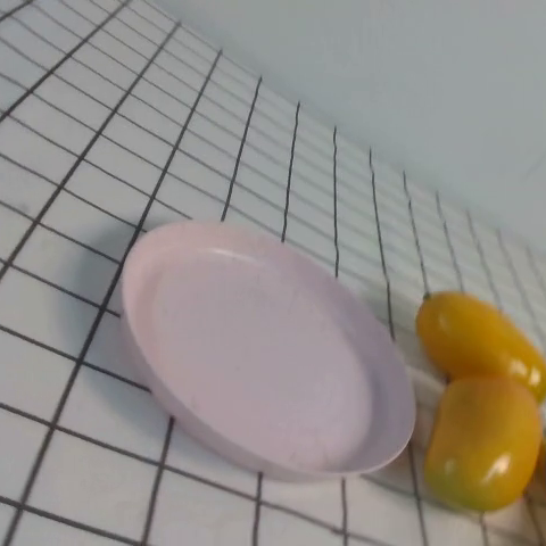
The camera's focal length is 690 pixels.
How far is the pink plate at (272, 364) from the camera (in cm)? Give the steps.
Physical size: about 17.9 cm
Edges: (129, 256), (395, 456)
Apparent size = sqrt((395 - 129)^2 + (456 - 256)^2) = 333 px
Distance = focal length * physical size / apparent size = 690 * 17.9 / 333 = 37.1 cm
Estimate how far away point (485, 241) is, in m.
0.803
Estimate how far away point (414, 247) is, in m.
0.662
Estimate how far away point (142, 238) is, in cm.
37.6
